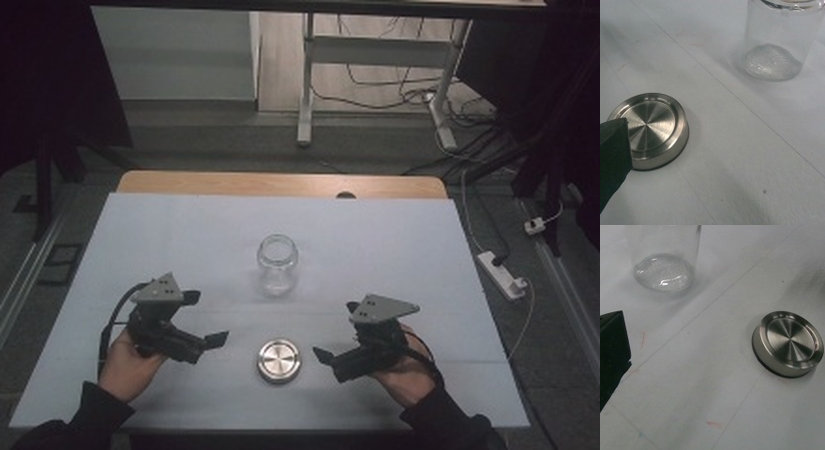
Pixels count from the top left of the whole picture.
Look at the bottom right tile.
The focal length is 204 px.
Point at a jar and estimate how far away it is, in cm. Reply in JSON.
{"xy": [664, 257], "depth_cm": 21.1}
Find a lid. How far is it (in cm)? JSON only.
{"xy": [788, 341], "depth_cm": 20.8}
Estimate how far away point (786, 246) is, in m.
0.348
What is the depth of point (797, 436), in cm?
17.5
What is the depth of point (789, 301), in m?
0.271
